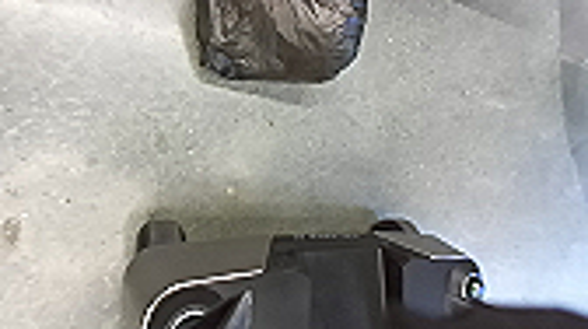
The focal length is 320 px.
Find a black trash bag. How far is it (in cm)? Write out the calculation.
Location: (285, 40)
Edge pixels: (201, 40), (358, 40)
Span in pixels = 358 - 201 = 157 px
True span: about 28.8 cm
Distance = focal length * true span / span in pixels = 320 * 28.8 / 157 = 58.7 cm
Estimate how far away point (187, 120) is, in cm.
65.2
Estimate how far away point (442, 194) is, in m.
1.05
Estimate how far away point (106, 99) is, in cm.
58.6
